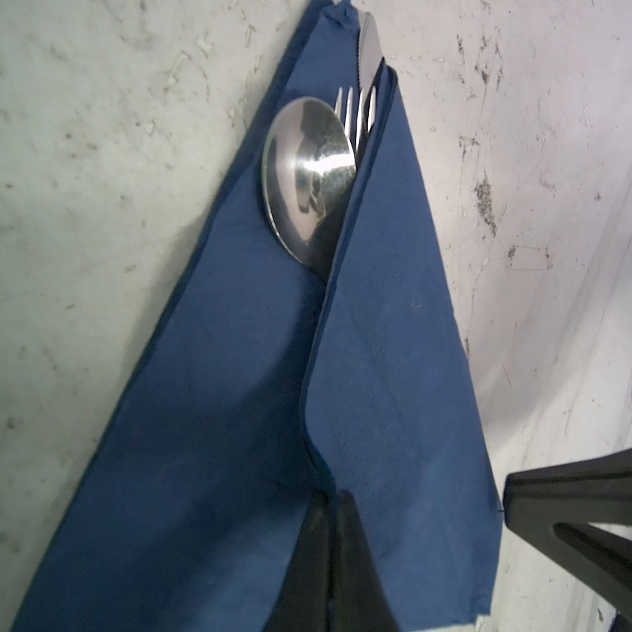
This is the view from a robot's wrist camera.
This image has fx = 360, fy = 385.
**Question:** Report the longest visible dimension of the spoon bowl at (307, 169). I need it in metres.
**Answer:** approx. 0.048 metres

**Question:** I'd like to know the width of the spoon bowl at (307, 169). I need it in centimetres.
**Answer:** approx. 3.0 centimetres

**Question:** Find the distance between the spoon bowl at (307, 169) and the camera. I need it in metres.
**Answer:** approx. 0.110 metres

